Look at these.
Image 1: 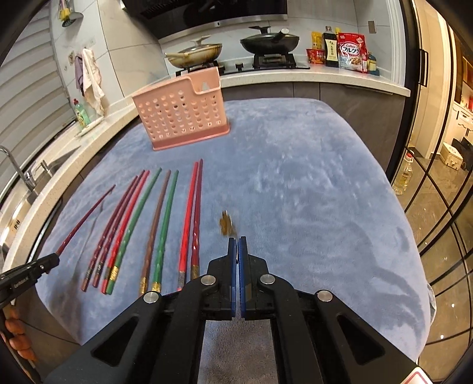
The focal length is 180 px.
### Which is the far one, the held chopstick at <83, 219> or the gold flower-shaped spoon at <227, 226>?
the held chopstick

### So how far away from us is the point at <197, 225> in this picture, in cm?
about 22.3 cm

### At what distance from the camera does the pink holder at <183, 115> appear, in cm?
about 33.7 cm

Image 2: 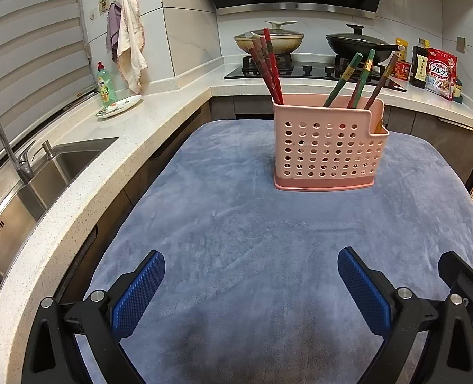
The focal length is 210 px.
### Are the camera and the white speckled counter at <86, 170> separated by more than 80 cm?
no

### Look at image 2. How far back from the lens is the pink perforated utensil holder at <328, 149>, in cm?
about 28.6 cm

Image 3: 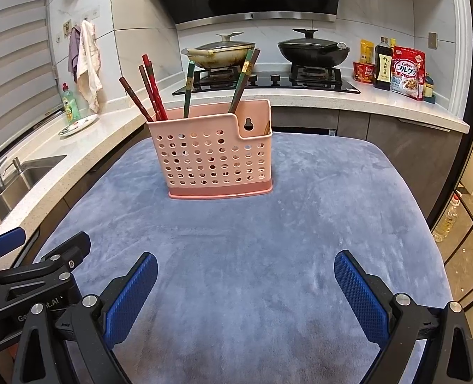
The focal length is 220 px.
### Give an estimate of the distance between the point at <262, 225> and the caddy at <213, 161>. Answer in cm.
about 12.1 cm

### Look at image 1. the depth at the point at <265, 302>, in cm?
about 6.8 cm

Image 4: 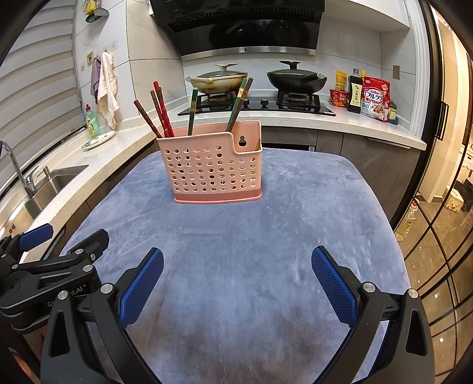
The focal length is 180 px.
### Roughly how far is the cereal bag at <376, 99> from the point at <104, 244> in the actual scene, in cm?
about 121.8 cm

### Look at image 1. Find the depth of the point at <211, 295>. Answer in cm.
about 7.3 cm

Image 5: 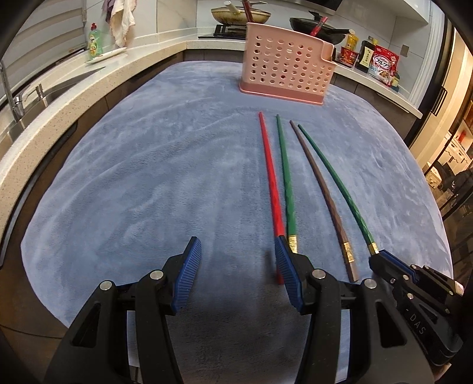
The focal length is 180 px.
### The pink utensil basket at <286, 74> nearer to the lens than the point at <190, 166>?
no

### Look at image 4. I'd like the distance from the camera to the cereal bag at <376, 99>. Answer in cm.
about 69.5 cm

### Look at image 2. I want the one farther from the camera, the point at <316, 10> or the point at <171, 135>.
the point at <316, 10>

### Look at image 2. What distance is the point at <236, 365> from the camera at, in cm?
about 16.5 cm

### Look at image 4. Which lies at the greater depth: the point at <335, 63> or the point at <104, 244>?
the point at <335, 63>

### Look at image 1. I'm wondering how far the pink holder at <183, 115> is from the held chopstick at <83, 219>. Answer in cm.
about 29.9 cm

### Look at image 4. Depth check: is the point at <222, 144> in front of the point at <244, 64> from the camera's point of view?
yes

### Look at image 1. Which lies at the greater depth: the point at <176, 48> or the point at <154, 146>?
the point at <176, 48>

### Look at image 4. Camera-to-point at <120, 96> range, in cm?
about 67.5 cm

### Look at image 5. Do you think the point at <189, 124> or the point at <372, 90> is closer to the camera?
the point at <189, 124>

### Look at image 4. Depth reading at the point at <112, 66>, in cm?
about 56.2 cm

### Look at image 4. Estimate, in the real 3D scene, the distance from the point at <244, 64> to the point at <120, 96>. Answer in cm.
about 81.3 cm

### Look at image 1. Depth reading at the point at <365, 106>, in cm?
about 63.4 cm

